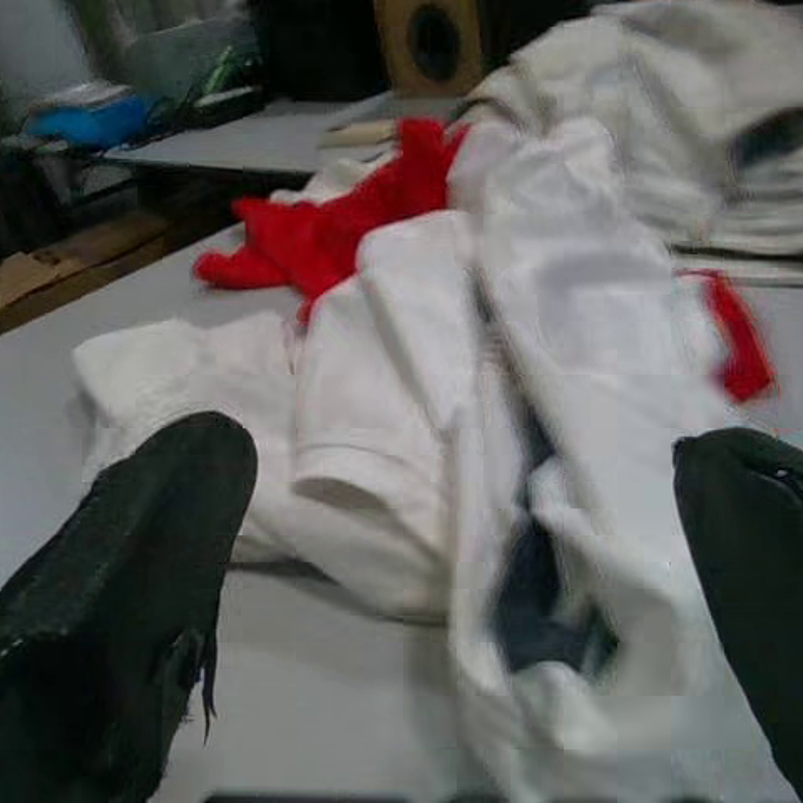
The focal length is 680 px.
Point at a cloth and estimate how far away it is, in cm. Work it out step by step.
Position in the image: (300, 246)
Endpoints: (238, 288), (437, 123)
Span in pixels = sqrt((437 - 238)^2 + (288 - 123)^2) = 259 px
Real span: about 20.5 cm
Depth = focal length * real span / span in pixels = 680 * 20.5 / 259 = 53.8 cm
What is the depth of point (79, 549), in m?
0.064
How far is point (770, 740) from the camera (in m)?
0.079
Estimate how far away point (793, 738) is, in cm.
7.5
